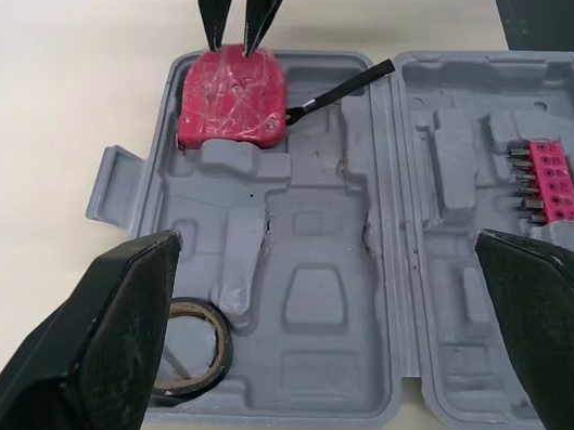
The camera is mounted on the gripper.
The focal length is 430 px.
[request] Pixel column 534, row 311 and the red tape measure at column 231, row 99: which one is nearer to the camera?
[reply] In the depth comparison of pixel column 534, row 311 and the red tape measure at column 231, row 99, the closer one is pixel column 534, row 311.
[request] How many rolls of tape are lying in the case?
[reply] One
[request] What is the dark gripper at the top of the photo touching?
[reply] A red tape measure
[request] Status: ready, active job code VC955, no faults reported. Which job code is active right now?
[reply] The active job code is VC955.
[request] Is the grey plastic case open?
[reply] Yes, it is
